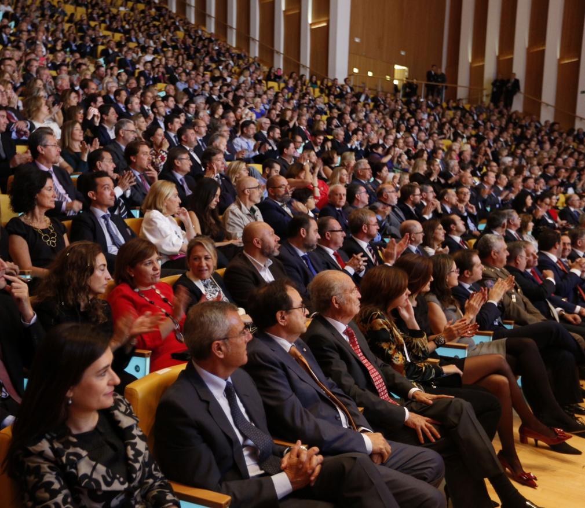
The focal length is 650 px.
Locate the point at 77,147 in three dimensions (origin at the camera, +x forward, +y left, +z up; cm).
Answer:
(452, 149, 74)

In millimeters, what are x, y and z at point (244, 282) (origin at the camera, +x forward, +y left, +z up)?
(3057, 226, -131)

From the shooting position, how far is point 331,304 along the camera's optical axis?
93.2 inches

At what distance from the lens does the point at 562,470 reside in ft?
9.35

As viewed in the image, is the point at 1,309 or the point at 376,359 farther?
the point at 376,359

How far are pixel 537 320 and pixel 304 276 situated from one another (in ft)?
4.80

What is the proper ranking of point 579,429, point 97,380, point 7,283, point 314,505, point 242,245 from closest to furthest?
point 97,380 → point 314,505 → point 7,283 → point 579,429 → point 242,245

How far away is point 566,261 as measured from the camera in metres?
4.95

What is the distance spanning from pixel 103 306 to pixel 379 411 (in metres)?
1.00

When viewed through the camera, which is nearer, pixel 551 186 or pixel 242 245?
pixel 242 245

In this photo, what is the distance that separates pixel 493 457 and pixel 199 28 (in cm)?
1557

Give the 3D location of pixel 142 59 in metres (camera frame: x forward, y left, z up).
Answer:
(9.41, 2.15, 2.79)

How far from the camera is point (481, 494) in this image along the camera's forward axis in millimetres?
2236

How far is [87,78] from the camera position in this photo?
6.73 metres

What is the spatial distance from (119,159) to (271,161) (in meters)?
1.23

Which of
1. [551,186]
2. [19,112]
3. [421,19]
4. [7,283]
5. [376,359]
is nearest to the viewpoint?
[7,283]

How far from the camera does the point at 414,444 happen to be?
2.28m

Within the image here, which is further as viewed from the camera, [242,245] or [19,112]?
[19,112]

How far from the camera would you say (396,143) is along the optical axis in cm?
880

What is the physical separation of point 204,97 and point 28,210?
231 inches

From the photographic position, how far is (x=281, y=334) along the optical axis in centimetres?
211

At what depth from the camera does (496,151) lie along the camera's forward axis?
1105 centimetres

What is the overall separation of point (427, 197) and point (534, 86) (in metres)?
10.0
